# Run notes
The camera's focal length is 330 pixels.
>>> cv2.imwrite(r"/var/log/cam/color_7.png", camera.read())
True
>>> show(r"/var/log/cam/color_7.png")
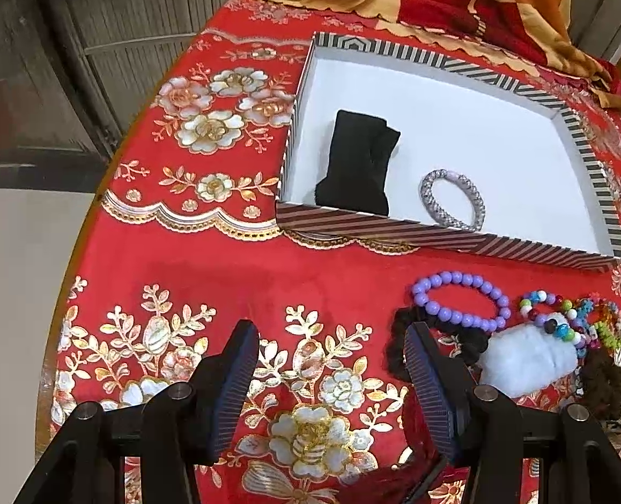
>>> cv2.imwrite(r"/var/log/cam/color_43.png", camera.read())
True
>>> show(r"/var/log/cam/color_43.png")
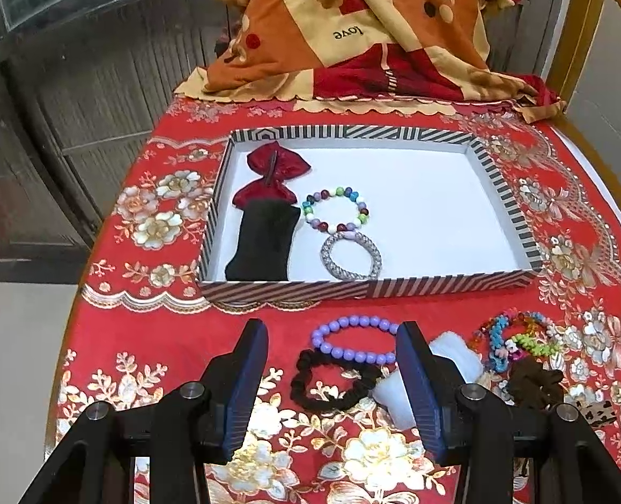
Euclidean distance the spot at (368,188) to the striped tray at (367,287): 15.0 cm
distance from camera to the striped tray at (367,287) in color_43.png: 27.3 cm
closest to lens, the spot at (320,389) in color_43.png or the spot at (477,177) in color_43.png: the spot at (320,389) in color_43.png
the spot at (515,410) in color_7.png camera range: 6.3 cm
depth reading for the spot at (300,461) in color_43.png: 21.4 cm
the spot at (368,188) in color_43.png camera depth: 37.9 cm
